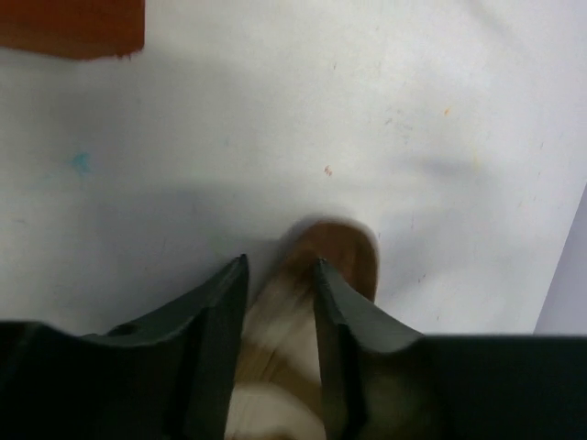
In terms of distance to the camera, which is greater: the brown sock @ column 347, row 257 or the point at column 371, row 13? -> brown sock @ column 347, row 257
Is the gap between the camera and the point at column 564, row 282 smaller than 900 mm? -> yes
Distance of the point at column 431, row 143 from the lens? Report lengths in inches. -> 8.8
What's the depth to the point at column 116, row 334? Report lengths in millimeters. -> 73
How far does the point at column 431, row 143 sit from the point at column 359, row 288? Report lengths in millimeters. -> 101
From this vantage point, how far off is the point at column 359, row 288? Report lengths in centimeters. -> 21.1
